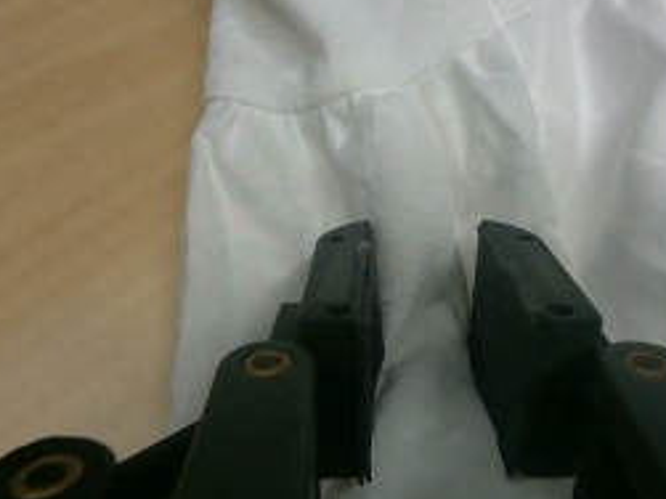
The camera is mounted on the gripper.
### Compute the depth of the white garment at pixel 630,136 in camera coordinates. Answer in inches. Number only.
6.1

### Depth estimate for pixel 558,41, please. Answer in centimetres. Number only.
16.8

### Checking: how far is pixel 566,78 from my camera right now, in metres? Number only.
0.163

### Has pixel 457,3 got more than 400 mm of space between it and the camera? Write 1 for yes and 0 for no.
0

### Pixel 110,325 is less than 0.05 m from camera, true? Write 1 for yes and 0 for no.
0

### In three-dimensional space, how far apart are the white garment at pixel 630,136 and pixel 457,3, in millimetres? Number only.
63

